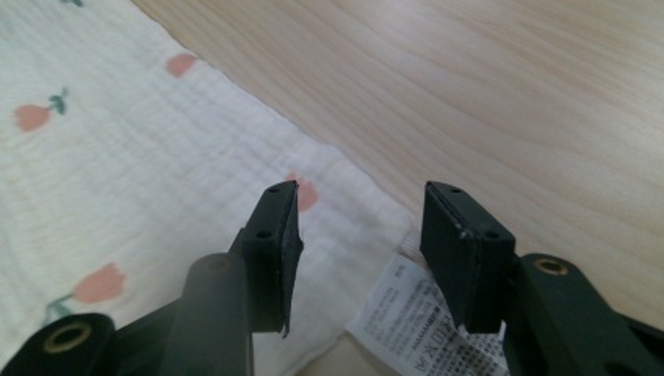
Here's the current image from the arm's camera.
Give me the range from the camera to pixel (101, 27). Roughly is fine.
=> 19 cm
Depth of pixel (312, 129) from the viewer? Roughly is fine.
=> 15 cm
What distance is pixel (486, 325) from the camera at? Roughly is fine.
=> 8 cm
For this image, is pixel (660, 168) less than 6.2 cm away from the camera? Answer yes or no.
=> no
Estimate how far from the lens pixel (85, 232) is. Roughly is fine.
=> 13 cm
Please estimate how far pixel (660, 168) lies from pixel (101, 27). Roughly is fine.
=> 28 cm
